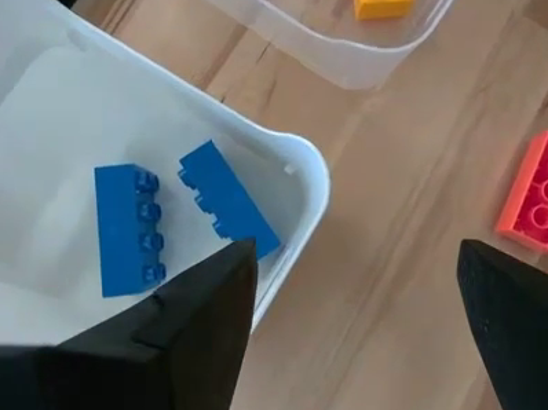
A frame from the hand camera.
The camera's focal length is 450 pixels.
In this gripper camera view, is the blue block located at (127, 185) narrow enough to fit between fingers that open to 1cm? Answer yes or no.
Answer: No.
Which direction must the blue block located at (127, 185) be moved, horizontally, to be centred in the photograph?
Answer: right
